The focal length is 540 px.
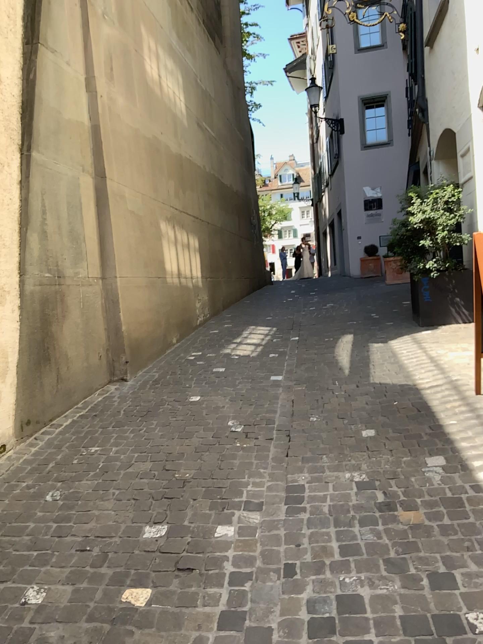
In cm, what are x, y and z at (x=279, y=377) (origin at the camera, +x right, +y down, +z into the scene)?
(33, 51, 480)

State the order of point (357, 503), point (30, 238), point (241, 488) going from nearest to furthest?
point (357, 503), point (241, 488), point (30, 238)

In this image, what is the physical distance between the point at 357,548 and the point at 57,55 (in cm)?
424

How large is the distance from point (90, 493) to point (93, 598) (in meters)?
0.85

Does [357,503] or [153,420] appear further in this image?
[153,420]

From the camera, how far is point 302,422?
12.1 feet

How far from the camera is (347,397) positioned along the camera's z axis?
4.10 m

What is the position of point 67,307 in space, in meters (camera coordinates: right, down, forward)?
(-1.39, -0.11, 4.32)

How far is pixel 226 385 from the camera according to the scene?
4.68 m

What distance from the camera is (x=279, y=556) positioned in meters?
2.26

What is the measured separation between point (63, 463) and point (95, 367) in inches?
60.7

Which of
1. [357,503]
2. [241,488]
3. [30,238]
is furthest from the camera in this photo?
[30,238]

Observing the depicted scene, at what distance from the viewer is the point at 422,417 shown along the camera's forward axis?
348cm

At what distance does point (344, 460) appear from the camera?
3.05 metres

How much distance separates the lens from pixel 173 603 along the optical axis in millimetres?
2031

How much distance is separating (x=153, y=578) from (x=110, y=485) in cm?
88

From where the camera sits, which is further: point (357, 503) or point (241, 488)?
point (241, 488)

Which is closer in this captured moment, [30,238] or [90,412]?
[30,238]

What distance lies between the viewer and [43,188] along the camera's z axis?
4035mm

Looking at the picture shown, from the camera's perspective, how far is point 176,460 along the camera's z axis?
3232 mm

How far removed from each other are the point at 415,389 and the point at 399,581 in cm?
215

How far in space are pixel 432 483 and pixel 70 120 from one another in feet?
12.8

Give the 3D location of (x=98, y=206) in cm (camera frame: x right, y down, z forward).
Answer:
(-130, -103, 488)
